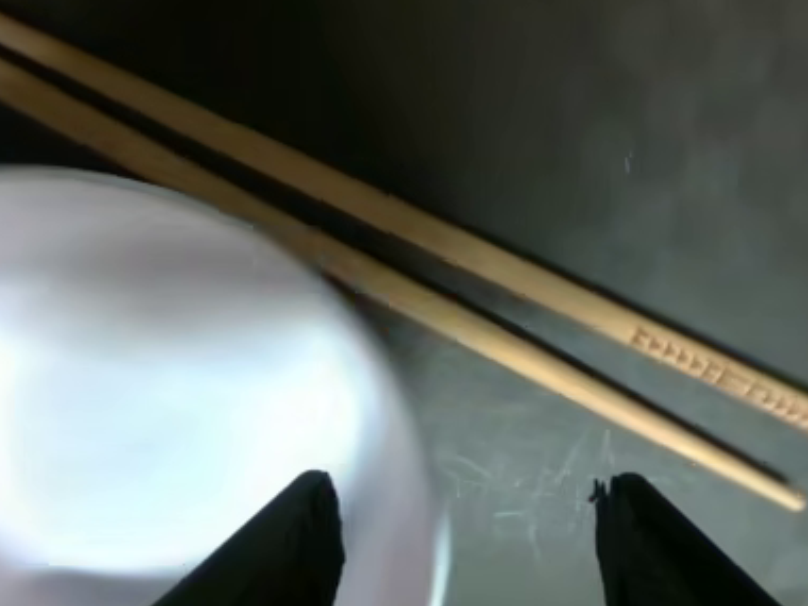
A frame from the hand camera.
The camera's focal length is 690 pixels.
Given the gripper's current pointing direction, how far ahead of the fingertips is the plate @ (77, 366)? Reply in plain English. Around 51 millimetres forward.
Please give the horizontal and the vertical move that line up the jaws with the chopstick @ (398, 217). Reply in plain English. Needs 13 millimetres to the left and 17 millimetres up to point at the chopstick @ (398, 217).
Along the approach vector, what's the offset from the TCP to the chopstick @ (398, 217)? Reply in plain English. Approx. 67 millimetres.
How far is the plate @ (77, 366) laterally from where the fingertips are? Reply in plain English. Probably 81 millimetres to the left.
